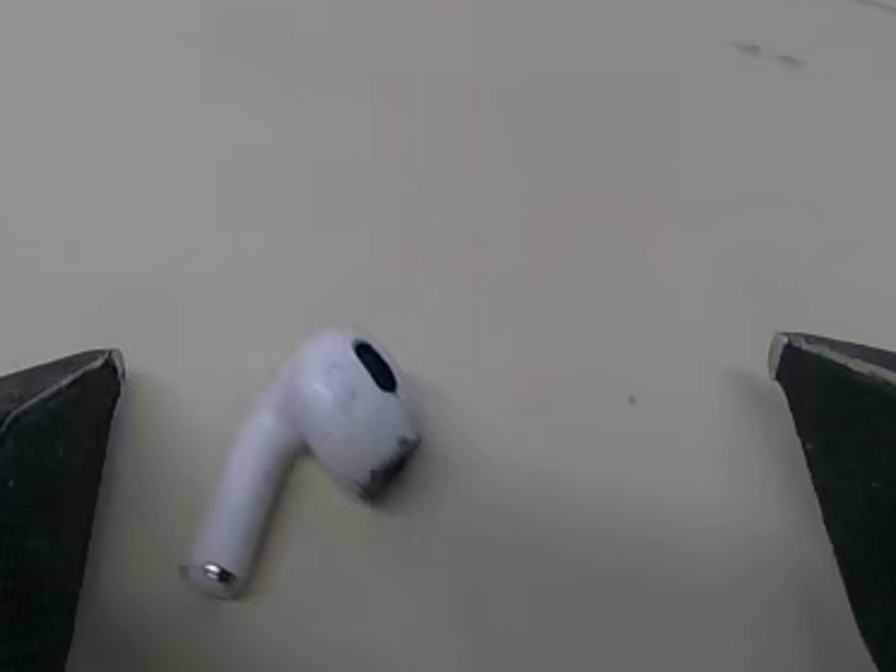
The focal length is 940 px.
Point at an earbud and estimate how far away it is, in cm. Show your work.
Location: (336, 403)
Endpoints: (185, 575), (394, 366)
Apparent size = sqrt((394 - 185)^2 + (575 - 366)^2) = 296 px
Physical size: about 3.0 cm
Distance = focal length * physical size / apparent size = 940 * 3.0 / 296 = 9.5 cm
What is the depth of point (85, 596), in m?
0.09
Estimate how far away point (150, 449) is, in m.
0.10
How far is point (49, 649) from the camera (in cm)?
7.7
